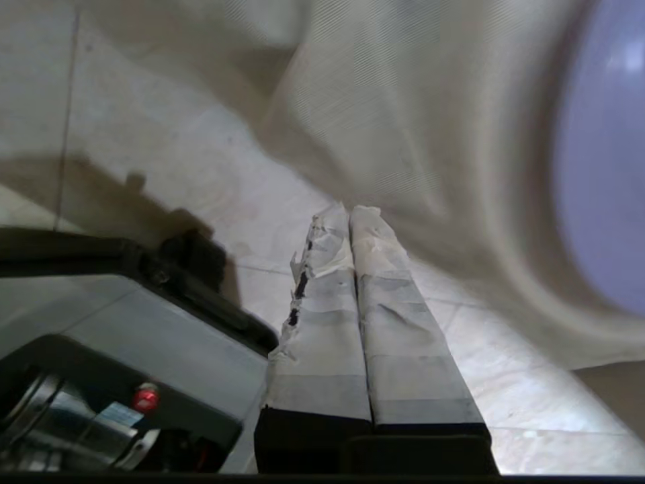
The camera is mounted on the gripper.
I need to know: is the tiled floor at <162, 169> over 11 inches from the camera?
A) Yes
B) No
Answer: A
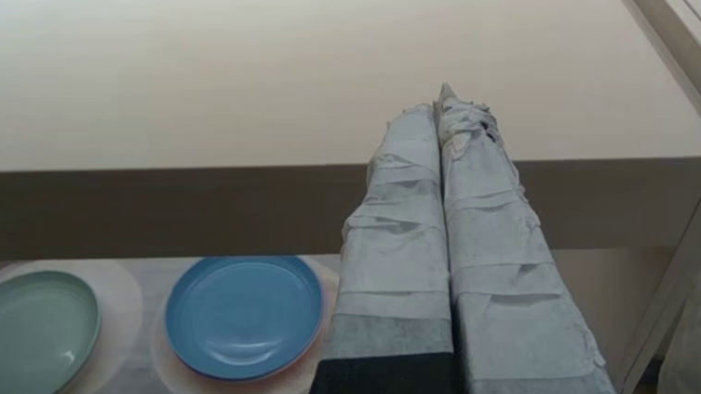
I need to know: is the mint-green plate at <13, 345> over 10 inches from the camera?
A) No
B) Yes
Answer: B
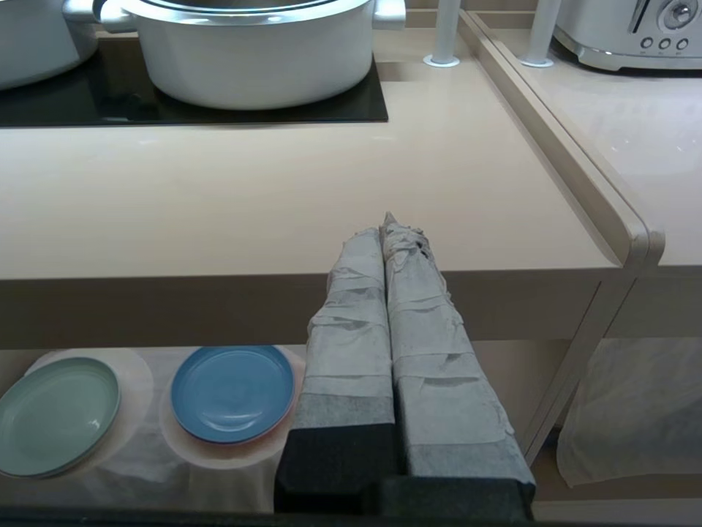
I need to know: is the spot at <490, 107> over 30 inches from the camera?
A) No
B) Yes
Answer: A
